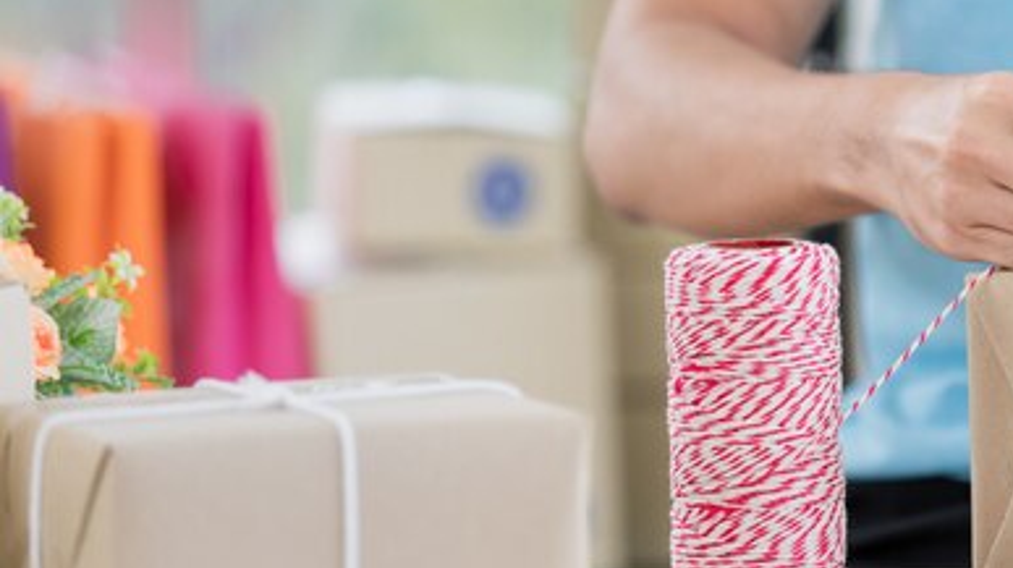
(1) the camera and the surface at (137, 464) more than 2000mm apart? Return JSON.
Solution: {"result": false}
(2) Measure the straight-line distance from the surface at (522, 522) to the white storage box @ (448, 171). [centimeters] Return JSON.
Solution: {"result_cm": 144.8}
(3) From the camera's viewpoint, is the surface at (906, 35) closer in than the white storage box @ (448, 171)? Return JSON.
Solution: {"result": true}
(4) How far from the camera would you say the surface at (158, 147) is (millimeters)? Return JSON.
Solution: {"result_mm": 2659}
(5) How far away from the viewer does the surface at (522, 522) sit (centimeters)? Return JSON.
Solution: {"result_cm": 131.0}
